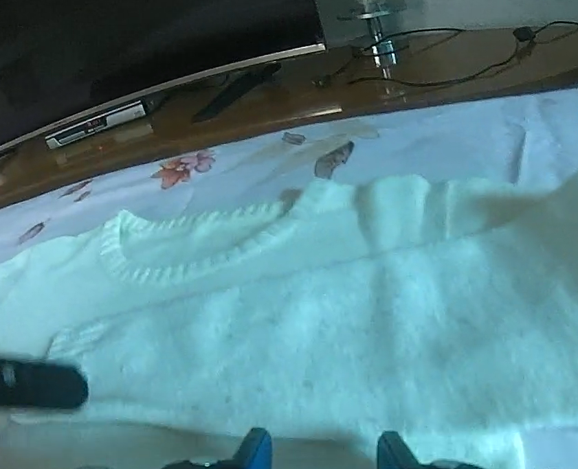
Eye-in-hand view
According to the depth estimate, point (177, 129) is 87 cm from the camera.
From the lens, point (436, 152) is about 34 cm away.
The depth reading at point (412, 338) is 19 cm.
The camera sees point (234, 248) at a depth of 30 cm.
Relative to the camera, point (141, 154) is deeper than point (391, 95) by 15 cm.
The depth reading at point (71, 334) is 27 cm.
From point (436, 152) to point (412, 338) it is 18 cm.
